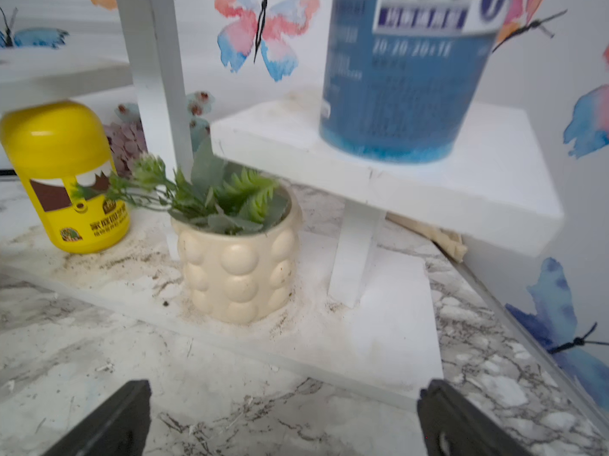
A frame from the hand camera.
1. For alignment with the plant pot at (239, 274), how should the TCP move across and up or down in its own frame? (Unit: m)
It's 0.028 metres to the left and 0.023 metres down.
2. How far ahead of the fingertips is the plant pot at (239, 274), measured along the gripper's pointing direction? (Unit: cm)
I'd say 10.3 centimetres.
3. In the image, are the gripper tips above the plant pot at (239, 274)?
No.
